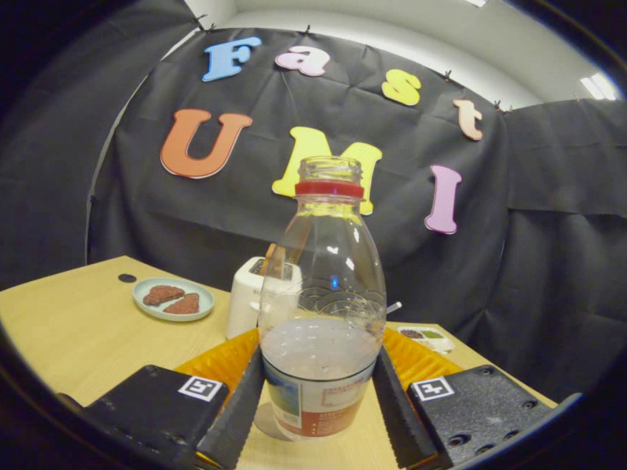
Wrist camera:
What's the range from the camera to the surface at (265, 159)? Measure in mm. Approximately 732 mm.
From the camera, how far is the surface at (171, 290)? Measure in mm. I'd estimate 508 mm.
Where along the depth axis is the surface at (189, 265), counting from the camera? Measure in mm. The camera is 705 mm from the surface at (189, 265).
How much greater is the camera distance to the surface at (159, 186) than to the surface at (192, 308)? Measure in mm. Roughly 227 mm farther from the camera.
